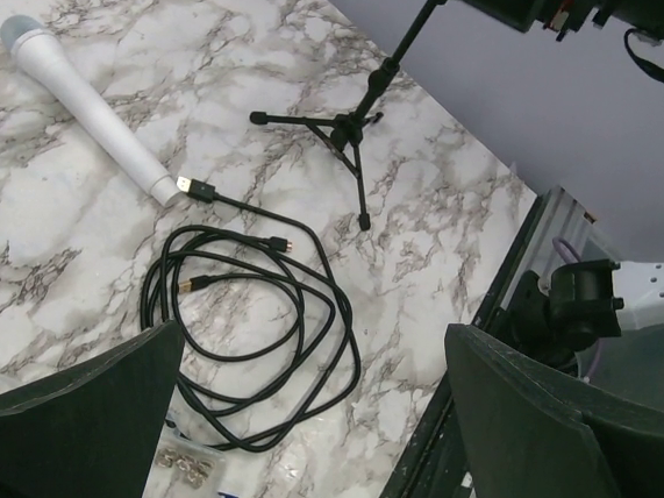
Question: The gripper tips — how far from the black tripod stand seen at column 349, row 125?
Answer: around 0.437m

